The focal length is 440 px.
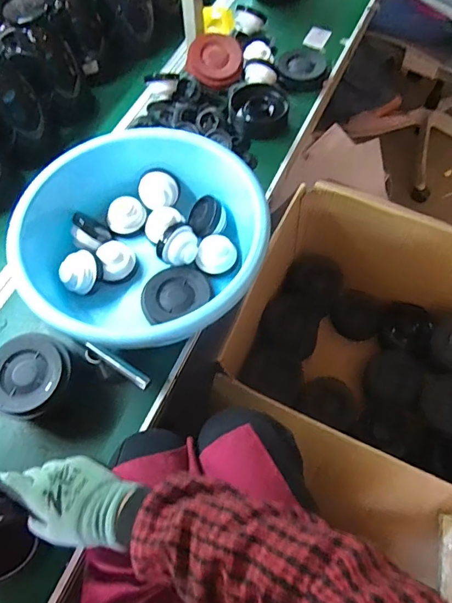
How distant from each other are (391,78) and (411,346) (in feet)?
3.115

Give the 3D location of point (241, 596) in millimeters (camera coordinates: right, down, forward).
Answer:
(12, 222, 329)

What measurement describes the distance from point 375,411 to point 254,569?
2.511 ft

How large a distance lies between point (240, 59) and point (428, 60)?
0.676m

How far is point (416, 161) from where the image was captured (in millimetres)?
1632

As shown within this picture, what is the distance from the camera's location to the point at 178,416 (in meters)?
0.860

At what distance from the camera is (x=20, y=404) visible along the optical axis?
2.011 feet

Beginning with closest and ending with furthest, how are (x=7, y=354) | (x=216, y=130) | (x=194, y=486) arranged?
(x=194, y=486) → (x=7, y=354) → (x=216, y=130)

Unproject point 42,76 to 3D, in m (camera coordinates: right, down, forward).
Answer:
(-0.335, -0.410, 0.798)

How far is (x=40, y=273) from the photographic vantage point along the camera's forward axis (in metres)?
0.719

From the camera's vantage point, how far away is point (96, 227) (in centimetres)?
77.8

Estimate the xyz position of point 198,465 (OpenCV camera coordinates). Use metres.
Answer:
(-0.036, 0.213, 0.568)

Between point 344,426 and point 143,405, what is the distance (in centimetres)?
53.2

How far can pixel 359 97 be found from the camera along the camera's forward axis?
5.019 ft

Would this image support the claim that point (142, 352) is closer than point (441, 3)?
Yes

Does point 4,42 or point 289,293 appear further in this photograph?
point 289,293

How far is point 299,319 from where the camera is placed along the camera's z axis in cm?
101.2

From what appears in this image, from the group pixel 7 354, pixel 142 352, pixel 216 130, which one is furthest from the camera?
pixel 216 130

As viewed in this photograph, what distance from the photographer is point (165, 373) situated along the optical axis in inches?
27.84

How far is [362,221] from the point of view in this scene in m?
0.918

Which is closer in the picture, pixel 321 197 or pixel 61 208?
pixel 61 208

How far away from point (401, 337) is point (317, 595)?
90.9 cm

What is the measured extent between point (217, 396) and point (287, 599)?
0.450 m
